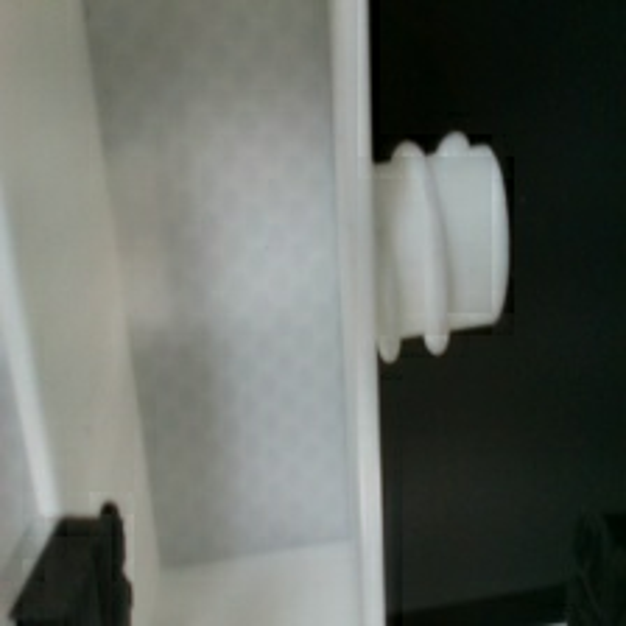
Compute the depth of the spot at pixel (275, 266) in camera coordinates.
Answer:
12.1 centimetres.
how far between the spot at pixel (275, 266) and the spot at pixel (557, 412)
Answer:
8.8 centimetres.
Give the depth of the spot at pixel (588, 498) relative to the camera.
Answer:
13.9 centimetres.
